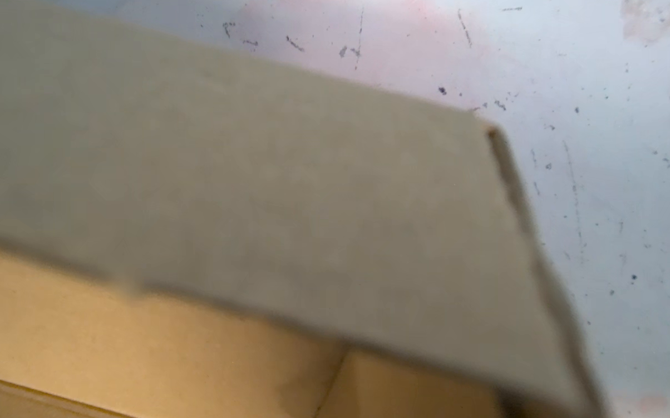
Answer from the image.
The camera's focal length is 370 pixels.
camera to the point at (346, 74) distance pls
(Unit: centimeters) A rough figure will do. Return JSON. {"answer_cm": 18}
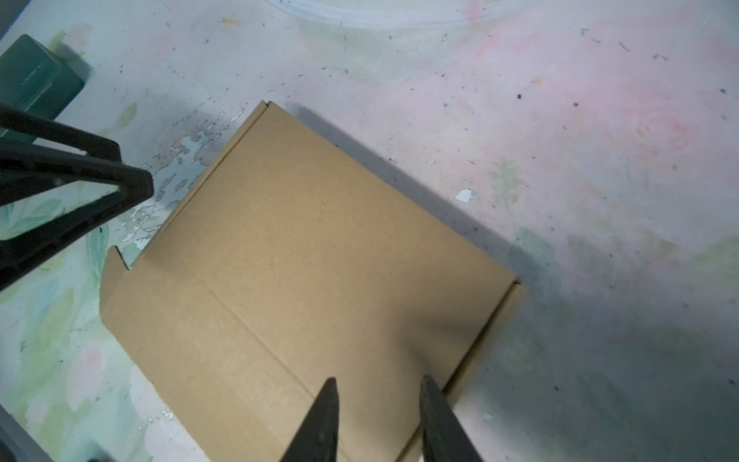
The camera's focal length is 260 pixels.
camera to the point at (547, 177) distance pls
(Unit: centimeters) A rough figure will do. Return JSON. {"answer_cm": 19}
